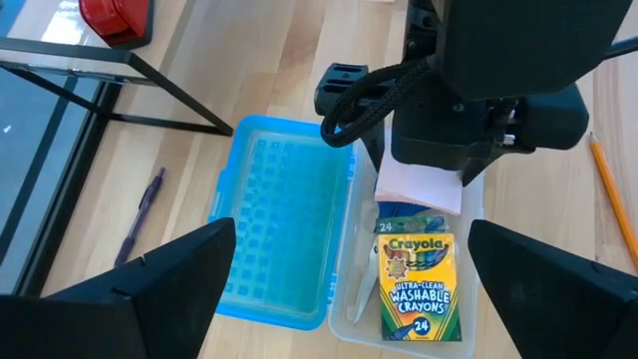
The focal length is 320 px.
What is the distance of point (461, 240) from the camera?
13.06 inches

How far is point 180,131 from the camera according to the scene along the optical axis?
0.441 m

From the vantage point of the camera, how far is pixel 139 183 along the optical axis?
0.427 m

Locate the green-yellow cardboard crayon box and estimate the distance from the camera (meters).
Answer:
(418, 285), 0.300 meters

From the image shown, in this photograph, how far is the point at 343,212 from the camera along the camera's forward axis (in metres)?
0.362

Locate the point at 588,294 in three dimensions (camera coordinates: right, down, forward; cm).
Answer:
(5.4, 2.3, 6.5)

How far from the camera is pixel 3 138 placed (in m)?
0.470

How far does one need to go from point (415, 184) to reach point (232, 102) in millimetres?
278

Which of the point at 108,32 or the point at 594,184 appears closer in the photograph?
the point at 108,32

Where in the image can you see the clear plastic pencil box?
(349,300)

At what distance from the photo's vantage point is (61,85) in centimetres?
40.3

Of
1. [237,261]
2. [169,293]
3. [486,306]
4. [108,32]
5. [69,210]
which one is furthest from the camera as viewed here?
[69,210]

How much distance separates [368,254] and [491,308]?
130 mm

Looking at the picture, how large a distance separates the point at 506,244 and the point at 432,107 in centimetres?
11.0

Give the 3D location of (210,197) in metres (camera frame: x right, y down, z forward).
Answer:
(-0.139, 0.019, 0.403)

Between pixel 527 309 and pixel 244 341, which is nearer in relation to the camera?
pixel 527 309

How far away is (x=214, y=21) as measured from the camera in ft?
1.597

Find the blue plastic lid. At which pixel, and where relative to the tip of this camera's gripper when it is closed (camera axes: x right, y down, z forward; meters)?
(277, 231), offset (-0.061, 0.037, 0.261)

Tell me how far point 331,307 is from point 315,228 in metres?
0.086

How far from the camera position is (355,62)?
1.389 ft
